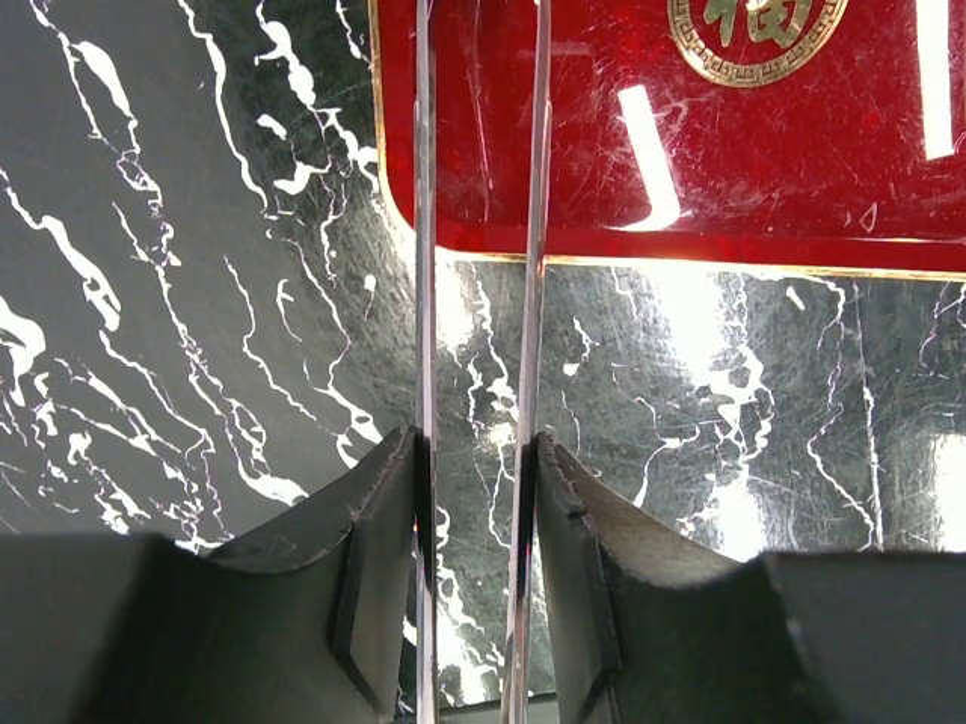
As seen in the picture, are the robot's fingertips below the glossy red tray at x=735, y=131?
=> yes
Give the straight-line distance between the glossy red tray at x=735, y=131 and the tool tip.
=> 143 millimetres
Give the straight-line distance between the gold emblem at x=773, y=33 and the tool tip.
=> 163 millimetres
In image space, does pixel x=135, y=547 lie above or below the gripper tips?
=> below
